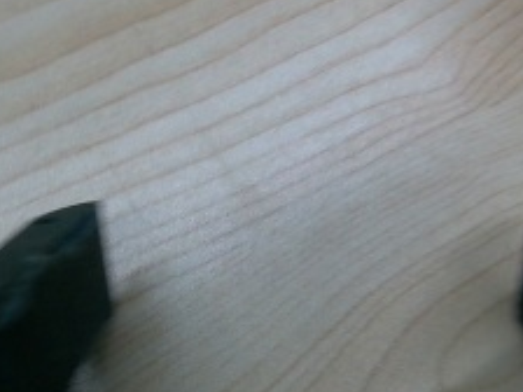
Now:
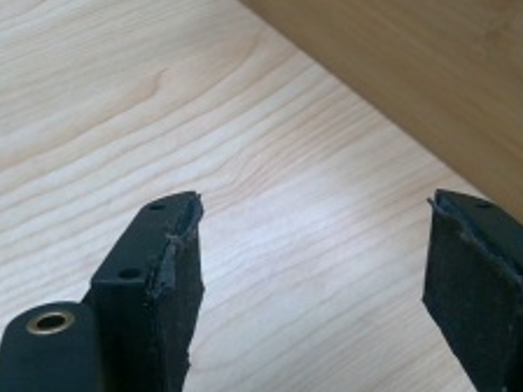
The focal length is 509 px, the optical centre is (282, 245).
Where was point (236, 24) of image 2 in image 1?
out of view
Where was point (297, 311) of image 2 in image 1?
out of view
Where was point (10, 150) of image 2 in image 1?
[97, 12]
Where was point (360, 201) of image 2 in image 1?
out of view
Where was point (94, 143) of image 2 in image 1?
[226, 7]
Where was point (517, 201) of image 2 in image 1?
out of view
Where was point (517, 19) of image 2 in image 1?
out of view
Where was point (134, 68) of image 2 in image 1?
out of view
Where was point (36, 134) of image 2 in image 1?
out of view
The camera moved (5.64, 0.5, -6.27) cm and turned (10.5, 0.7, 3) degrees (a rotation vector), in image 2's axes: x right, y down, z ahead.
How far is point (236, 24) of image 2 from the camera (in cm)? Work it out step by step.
Match in image 1: out of view, so can't triangulate
Depth by eye ≈ 24.5 cm
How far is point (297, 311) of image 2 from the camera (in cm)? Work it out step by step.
Match in image 1: out of view, so can't triangulate
Depth by eye ≈ 16.0 cm
